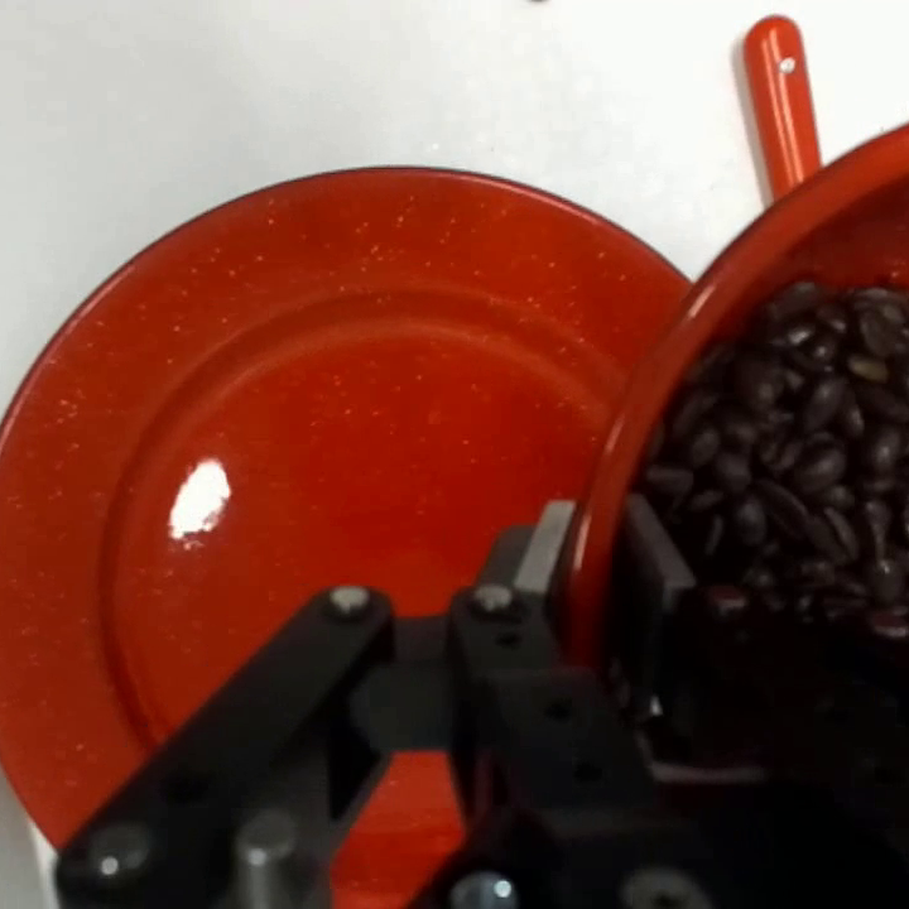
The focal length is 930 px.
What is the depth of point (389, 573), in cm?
29.7
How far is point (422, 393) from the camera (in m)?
0.291
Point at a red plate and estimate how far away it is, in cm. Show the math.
Position in the image: (317, 399)
Edges: (166, 236), (384, 590)
Size in pixels = sqrt((384 - 166)^2 + (590 - 236)^2) = 416 px
Physical size ≈ 12.6 cm
Depth = focal length * physical size / size in pixels = 930 * 12.6 / 416 = 28.2 cm
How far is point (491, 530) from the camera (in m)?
0.296
